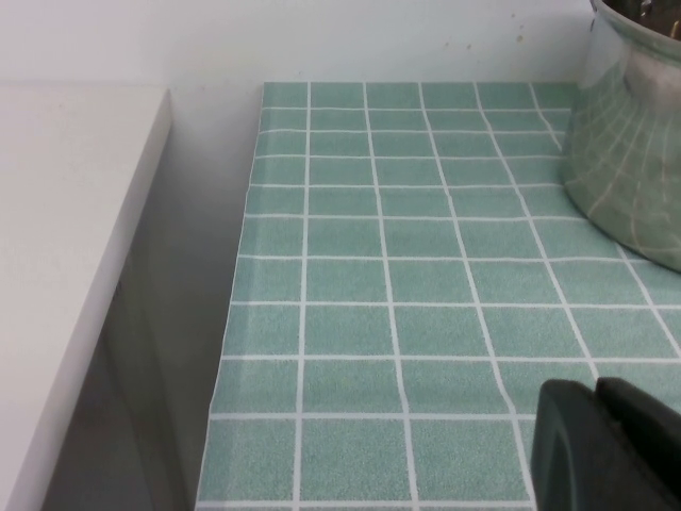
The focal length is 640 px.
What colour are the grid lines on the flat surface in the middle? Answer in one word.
White
Distance from camera: which is greater, the spot at (65, 266) or the spot at pixel (325, 494)? Answer in a sentence.
In terms of distance to the camera, between the spot at (65, 266) and the spot at pixel (325, 494) the larger belongs to the spot at (65, 266).
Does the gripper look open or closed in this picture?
The dark fingertips at the lower right appear to be close together, so it looks closed.
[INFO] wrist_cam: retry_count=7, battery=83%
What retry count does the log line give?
7 retries
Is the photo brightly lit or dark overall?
Brightly lit
